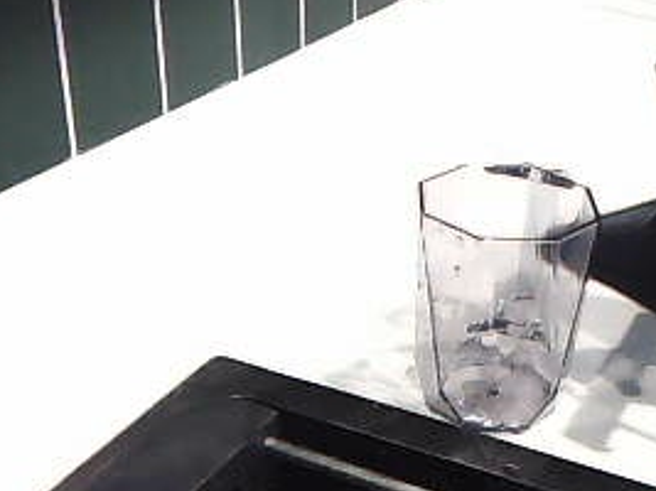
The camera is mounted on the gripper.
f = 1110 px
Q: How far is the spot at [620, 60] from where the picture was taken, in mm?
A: Depth: 969 mm.
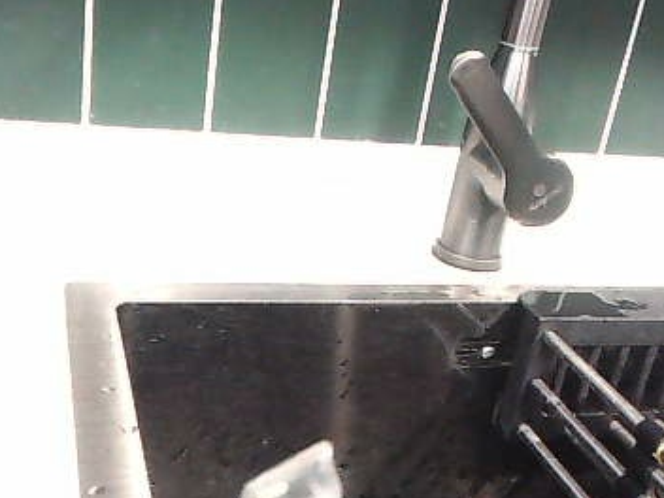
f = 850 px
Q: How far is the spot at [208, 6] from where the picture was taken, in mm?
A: Depth: 525 mm.
